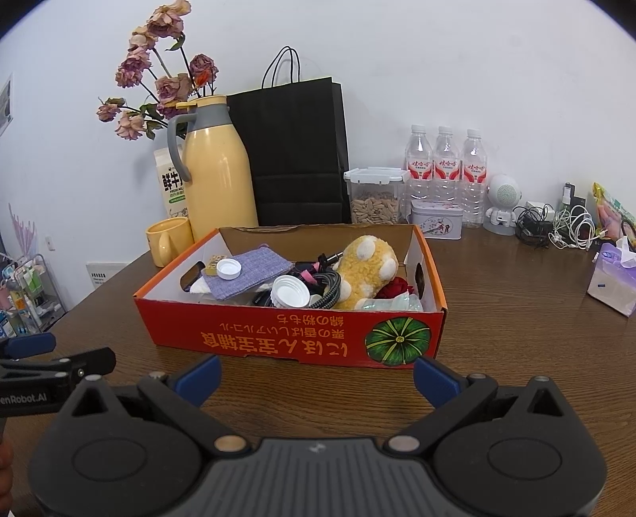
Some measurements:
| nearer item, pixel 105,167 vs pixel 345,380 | pixel 345,380 |
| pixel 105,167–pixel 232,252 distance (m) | 0.793 |
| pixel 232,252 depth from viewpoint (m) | 0.498 |
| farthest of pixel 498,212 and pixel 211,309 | pixel 498,212 |
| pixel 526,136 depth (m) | 0.494 |
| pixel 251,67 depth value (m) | 0.570 |
